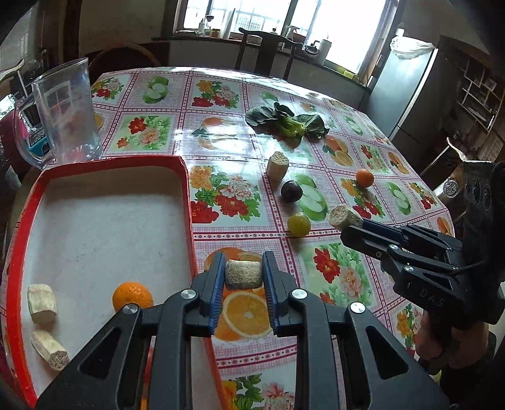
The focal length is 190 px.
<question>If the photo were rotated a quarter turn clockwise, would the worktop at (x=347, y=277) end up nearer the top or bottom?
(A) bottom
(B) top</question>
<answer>A</answer>
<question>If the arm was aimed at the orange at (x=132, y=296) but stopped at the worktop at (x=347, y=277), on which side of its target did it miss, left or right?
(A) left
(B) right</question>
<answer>B</answer>
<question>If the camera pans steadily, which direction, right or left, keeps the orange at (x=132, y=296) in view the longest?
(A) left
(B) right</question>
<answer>A</answer>
